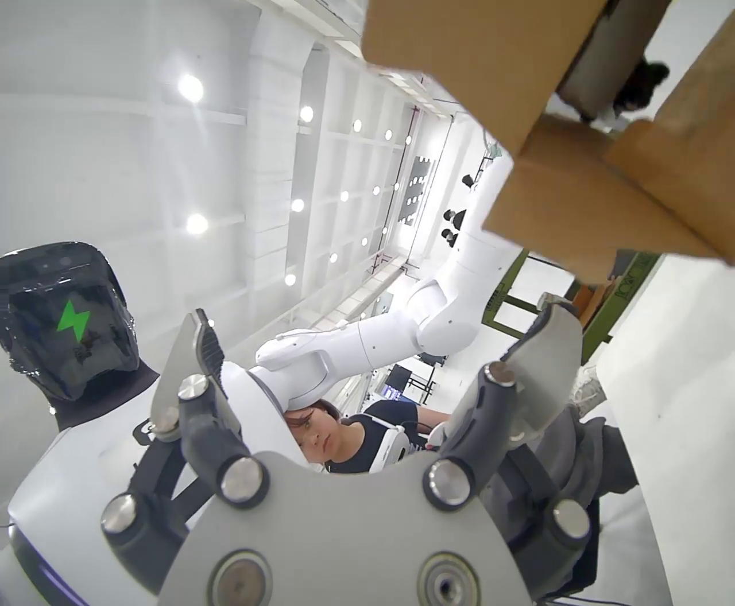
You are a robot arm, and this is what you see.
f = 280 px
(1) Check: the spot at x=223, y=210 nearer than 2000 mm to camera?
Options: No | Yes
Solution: No
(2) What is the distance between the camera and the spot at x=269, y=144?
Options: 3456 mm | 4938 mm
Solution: 3456 mm
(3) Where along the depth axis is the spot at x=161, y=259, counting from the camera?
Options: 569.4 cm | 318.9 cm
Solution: 318.9 cm
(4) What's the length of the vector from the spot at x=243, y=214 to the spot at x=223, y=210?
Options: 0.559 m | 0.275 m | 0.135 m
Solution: 0.275 m
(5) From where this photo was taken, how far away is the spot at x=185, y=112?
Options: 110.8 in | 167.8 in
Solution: 110.8 in
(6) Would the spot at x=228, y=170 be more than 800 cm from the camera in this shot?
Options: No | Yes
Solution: No
